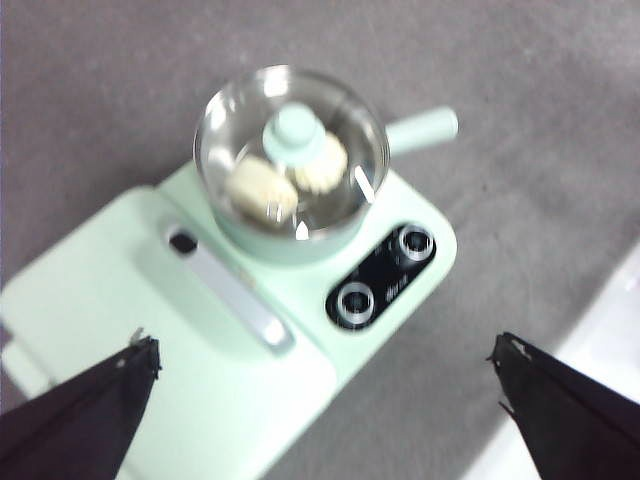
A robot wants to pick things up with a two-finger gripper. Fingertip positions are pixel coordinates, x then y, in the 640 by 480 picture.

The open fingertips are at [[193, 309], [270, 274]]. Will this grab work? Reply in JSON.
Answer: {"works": true}

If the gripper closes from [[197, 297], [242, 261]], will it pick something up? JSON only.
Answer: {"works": true}

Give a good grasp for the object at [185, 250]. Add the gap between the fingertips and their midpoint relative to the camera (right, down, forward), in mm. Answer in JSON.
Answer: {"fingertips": [[210, 311], [252, 270]], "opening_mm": 47, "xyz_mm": [-79, 42, 374]}

